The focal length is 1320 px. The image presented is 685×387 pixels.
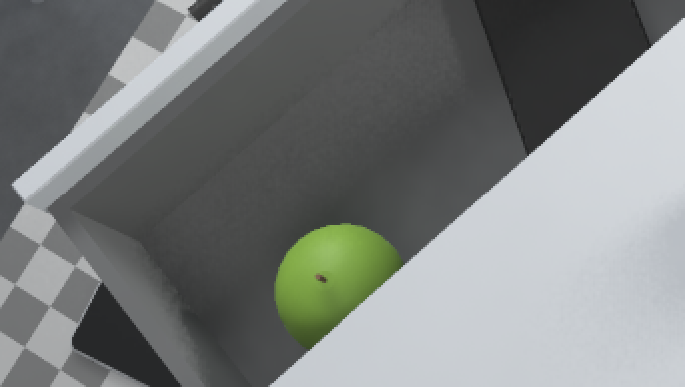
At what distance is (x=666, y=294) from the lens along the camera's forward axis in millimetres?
517

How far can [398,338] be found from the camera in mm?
545

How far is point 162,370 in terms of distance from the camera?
39.61 inches

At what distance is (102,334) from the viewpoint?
102.7 cm
